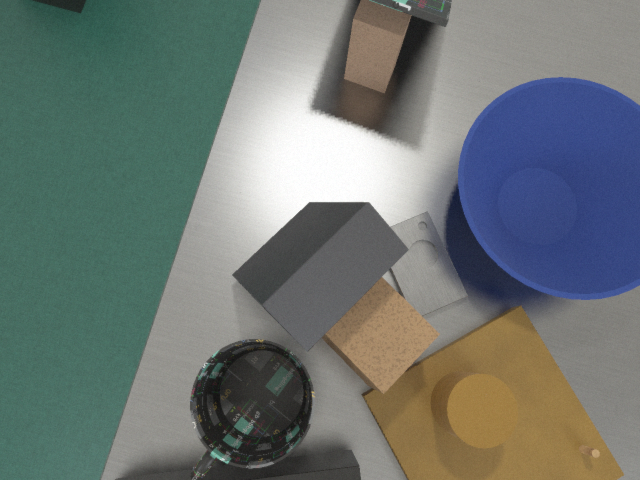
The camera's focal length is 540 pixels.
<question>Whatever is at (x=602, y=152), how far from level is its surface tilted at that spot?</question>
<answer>~51 degrees</answer>
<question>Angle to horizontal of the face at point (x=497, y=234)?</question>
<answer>~51 degrees</answer>
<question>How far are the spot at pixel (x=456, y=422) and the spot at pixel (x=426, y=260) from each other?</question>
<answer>~15 cm</answer>
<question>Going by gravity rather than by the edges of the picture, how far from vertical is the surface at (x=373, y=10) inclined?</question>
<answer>~90 degrees</answer>
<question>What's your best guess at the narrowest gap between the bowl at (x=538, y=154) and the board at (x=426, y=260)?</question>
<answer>~4 cm</answer>
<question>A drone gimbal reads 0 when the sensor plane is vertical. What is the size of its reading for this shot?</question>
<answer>~78 degrees</answer>
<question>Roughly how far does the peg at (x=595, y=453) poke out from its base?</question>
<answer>~2 cm</answer>
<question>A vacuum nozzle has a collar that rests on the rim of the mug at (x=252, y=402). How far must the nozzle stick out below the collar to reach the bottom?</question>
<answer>~9 cm</answer>
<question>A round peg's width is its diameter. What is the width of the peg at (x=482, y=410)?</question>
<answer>~5 cm</answer>
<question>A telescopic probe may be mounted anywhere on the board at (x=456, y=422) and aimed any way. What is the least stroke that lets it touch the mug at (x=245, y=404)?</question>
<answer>~5 cm</answer>
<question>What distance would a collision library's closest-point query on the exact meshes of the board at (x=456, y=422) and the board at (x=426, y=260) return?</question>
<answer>~3 cm</answer>
